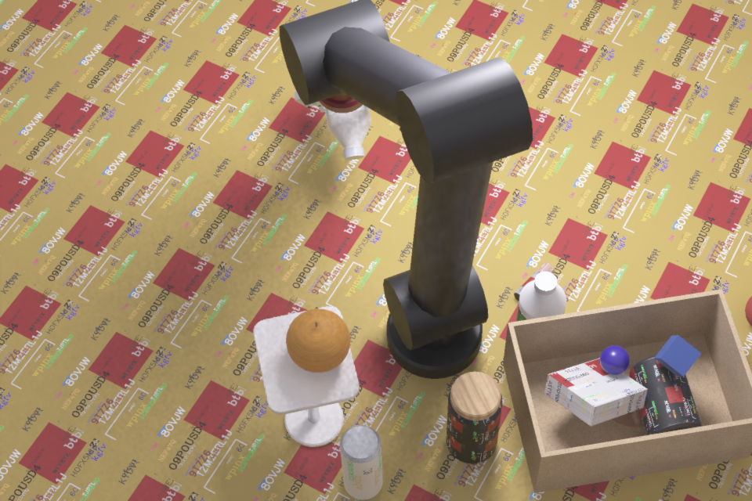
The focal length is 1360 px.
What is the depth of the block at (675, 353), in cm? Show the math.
Real size ≈ 4.5 cm
Opposite edges: (664, 345), (691, 366)
Size in the image = sqrt((691 - 664)^2 + (366 - 345)^2) = 34 px
Depth = focal length * real size / size in the image = 1360 * 4.5 / 34 = 180.0 cm
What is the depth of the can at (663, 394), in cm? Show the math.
Real size ≈ 10.9 cm
Opposite edges: (652, 356), (674, 430)
Size in the image = sqrt((674 - 652)^2 + (430 - 356)^2) = 77 px
Depth = focal length * real size / size in the image = 1360 * 10.9 / 77 = 192.5 cm
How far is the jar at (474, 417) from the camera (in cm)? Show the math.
Real size ≈ 6.9 cm
Opposite edges: (447, 416), (500, 419)
Size in the image = sqrt((500 - 447)^2 + (419 - 416)^2) = 53 px
Depth = focal length * real size / size in the image = 1360 * 6.9 / 53 = 177.1 cm
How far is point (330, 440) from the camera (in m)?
1.887
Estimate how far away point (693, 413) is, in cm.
182.4
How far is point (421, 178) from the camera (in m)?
1.553
